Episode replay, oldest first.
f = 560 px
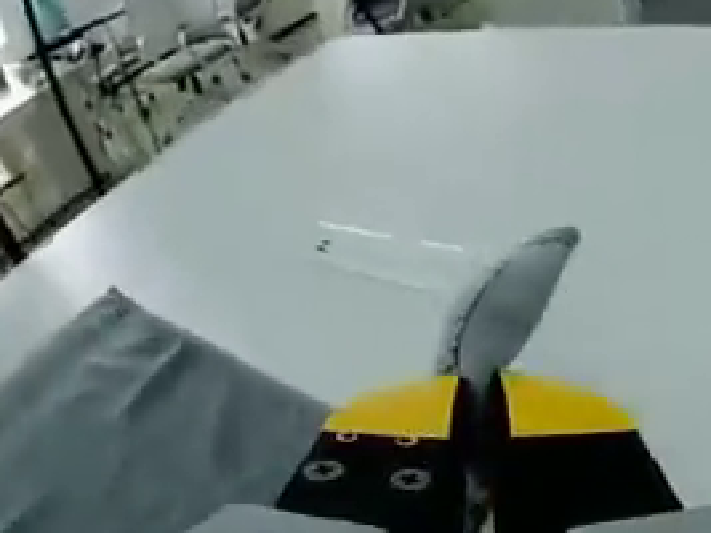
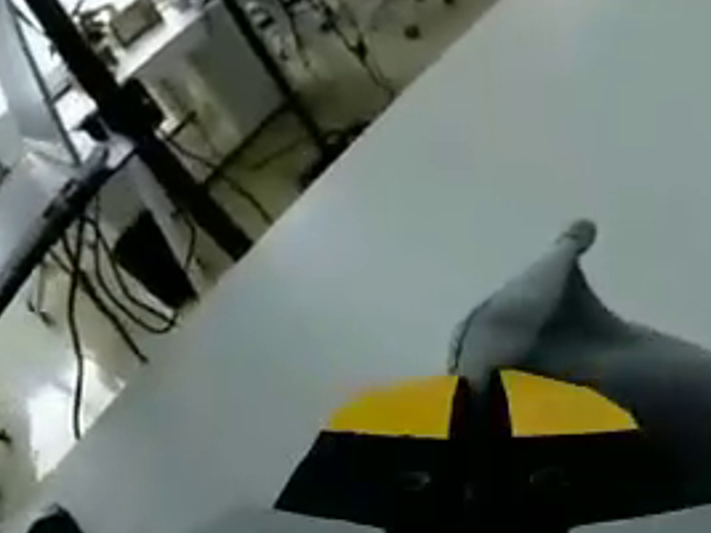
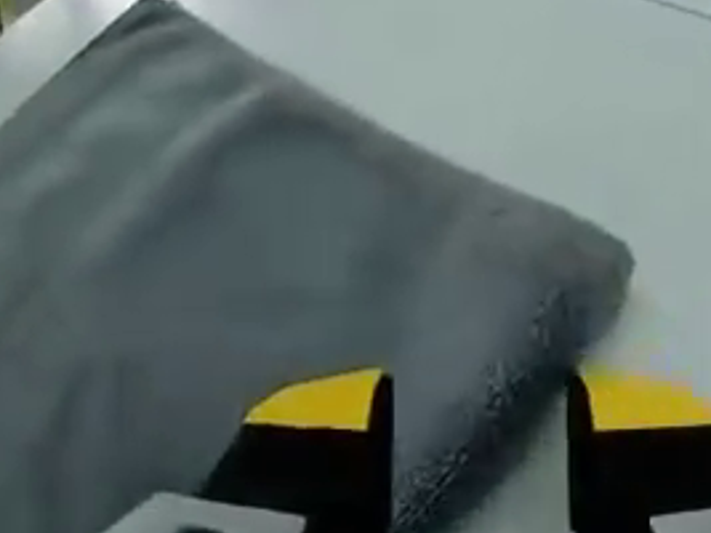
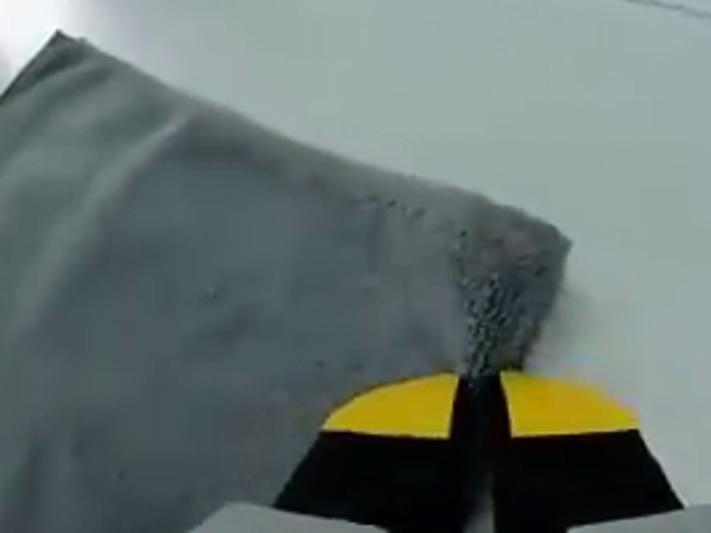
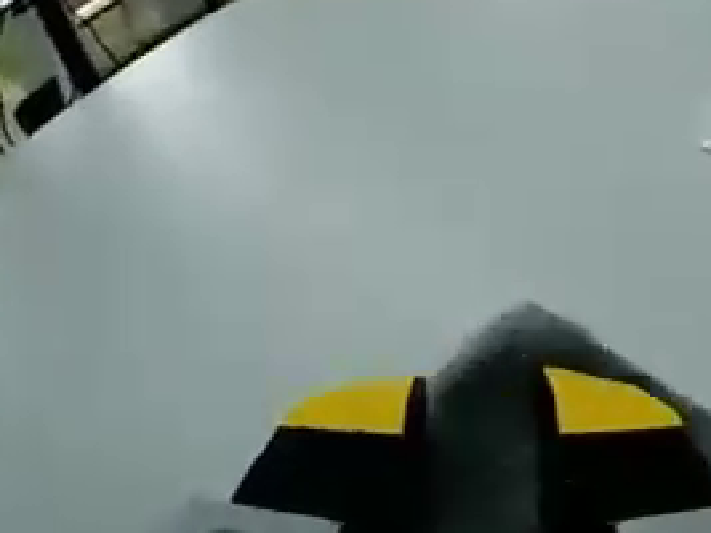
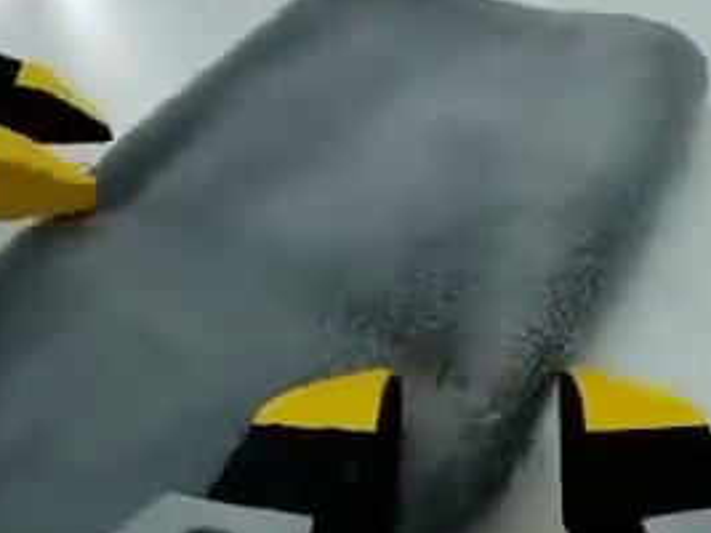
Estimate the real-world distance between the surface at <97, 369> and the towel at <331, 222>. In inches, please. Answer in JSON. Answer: {"value_in": 3.4}
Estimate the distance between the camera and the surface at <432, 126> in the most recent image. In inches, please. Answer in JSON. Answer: {"value_in": 7.3}
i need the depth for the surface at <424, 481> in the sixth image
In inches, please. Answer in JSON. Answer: {"value_in": 4.9}
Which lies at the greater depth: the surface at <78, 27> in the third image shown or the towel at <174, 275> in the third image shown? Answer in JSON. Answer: {"value": "surface at <78, 27> in the third image shown"}
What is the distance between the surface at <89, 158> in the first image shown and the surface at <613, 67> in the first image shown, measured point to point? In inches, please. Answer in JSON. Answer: {"value_in": 75.6}
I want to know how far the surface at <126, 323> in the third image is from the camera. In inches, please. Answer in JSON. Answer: {"value_in": 7.7}
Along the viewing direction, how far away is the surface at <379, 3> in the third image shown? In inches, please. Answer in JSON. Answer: {"value_in": 10.3}
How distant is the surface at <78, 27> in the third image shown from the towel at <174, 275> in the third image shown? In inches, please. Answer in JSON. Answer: {"value_in": 12.4}
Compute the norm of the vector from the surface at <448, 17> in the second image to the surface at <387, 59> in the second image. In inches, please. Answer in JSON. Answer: {"value_in": 14.6}
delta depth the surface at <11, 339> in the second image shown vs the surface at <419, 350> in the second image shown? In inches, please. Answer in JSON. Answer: {"value_in": 107.0}
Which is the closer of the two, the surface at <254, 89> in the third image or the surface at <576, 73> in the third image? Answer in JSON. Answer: {"value": "surface at <576, 73> in the third image"}
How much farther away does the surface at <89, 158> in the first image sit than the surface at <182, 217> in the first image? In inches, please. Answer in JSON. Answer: {"value_in": 50.0}
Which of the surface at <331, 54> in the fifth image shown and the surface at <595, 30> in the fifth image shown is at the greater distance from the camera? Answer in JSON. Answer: {"value": "surface at <331, 54> in the fifth image shown"}
